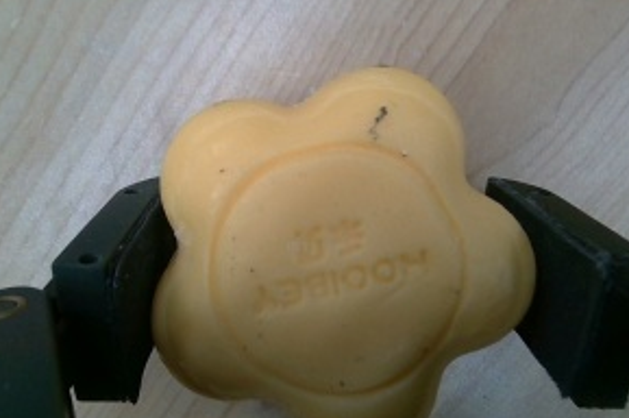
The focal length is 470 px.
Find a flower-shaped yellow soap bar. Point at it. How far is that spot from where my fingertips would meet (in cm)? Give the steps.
Where the fingertips would meet: pixel (323, 229), depth ≈ 11.2 cm
Flower-shaped yellow soap bar: pixel (349, 273), depth ≈ 6.2 cm
Ahead = object depth - fingertip depth = 6.2 - 11.2 = -5.0 cm
Right of the fingertips ≈ -0.1 cm
Down from the fingertips ≈ 0.3 cm
Total distance = √(ahead² + right² + down²) = √((-5.0)² + (-0.1)² + 0.3²) = 5.0 cm
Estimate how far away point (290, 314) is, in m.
0.063
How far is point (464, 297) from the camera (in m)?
0.064
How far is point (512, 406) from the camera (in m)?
0.107
